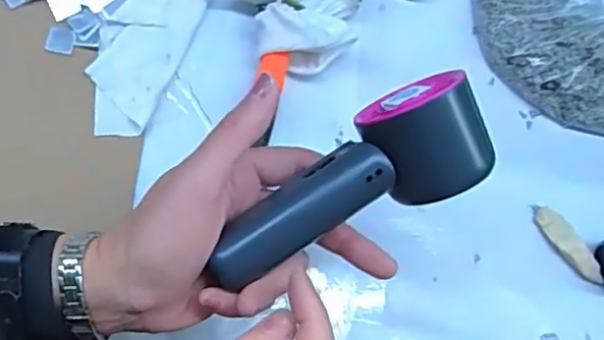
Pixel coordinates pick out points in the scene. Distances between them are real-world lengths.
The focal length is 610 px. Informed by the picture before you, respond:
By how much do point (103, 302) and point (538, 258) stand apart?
0.317 metres

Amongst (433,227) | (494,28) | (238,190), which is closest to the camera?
(238,190)

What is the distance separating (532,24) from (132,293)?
14.46 inches

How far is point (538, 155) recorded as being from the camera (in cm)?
49.0

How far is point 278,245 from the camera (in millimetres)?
311

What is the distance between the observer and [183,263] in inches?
11.43

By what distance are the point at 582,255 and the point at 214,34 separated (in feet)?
0.995

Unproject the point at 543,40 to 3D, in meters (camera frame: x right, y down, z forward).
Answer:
(0.170, -0.092, 0.496)

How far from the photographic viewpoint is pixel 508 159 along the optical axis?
484 mm

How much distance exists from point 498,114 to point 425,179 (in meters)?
0.199

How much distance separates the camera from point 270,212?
312mm

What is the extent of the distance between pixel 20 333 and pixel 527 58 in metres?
0.401

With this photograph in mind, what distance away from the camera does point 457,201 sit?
462mm

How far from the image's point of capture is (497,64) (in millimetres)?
500

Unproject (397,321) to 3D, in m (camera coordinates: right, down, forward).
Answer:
(0.062, 0.104, 0.426)

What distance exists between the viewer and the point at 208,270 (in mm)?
304

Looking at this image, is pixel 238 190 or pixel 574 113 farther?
pixel 574 113

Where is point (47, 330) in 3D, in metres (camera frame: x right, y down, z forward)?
(-0.131, 0.083, 0.290)

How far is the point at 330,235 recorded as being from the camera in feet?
1.106

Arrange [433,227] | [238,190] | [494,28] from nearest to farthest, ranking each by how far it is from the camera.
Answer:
[238,190], [433,227], [494,28]

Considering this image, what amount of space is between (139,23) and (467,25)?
25.6cm

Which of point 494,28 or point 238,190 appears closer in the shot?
point 238,190
